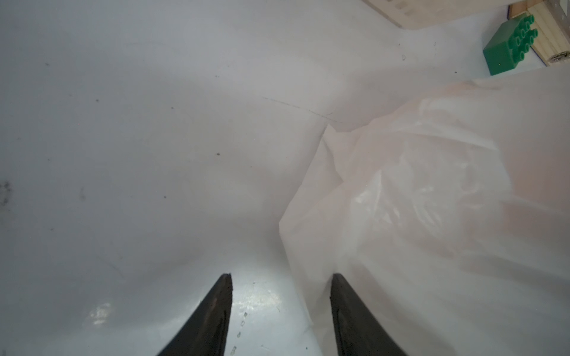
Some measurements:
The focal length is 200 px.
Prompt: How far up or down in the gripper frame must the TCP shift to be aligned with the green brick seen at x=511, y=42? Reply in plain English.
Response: For the arm to point straight at the green brick seen at x=511, y=42, its up/down shift in the gripper's own frame is 4.3 inches up.

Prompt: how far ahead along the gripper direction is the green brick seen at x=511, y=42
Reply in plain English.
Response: Along the tool axis, the green brick seen at x=511, y=42 sits beyond the tool tip by 7.4 inches.

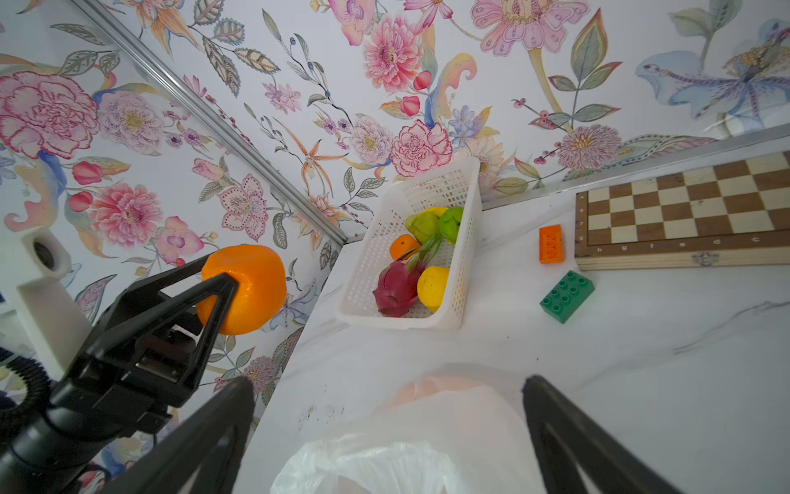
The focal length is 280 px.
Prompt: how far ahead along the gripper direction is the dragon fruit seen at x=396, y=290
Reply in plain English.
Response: Along the tool axis, the dragon fruit seen at x=396, y=290 sits beyond the tool tip by 13.8 inches.

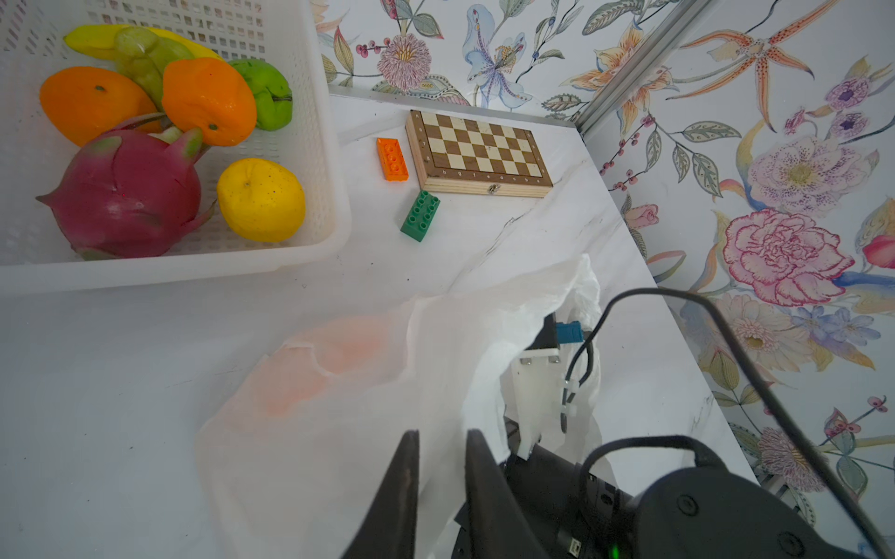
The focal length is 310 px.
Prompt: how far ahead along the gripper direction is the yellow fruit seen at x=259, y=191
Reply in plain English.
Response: Along the tool axis, the yellow fruit seen at x=259, y=191 sits beyond the tool tip by 8.9 inches.

